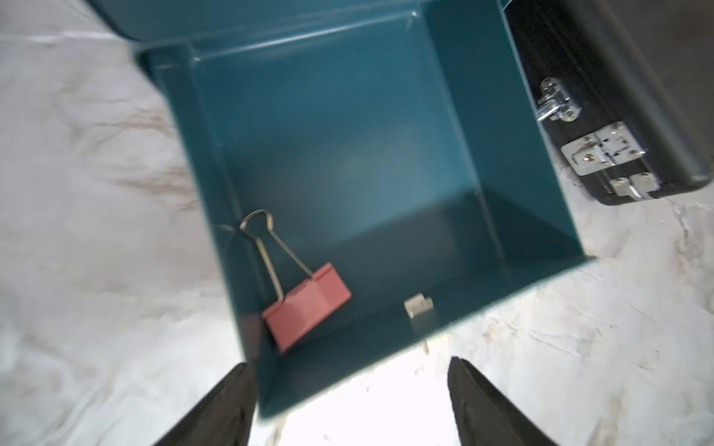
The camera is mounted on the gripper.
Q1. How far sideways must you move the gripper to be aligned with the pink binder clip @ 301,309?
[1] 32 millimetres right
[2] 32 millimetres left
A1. [2]

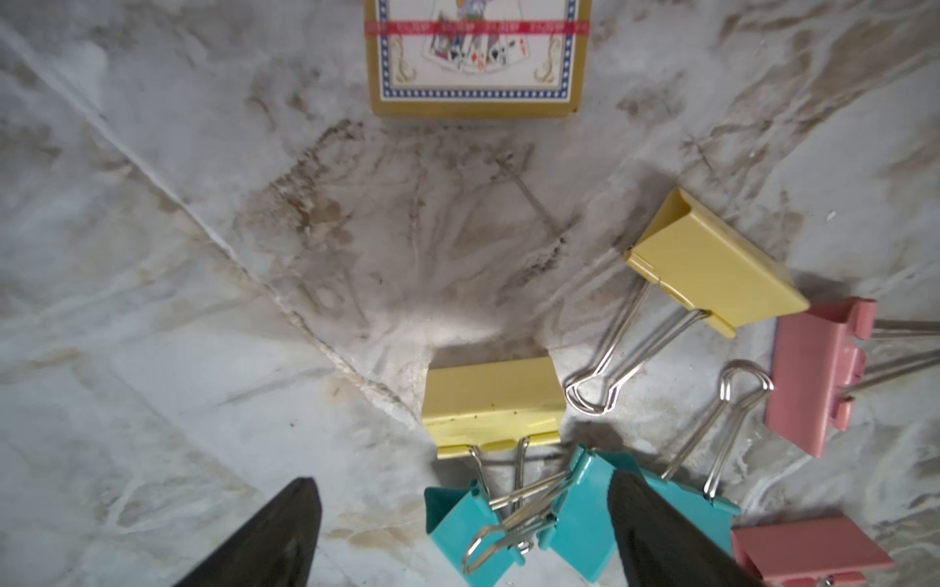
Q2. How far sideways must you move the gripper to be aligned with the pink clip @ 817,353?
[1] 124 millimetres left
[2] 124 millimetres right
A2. [2]

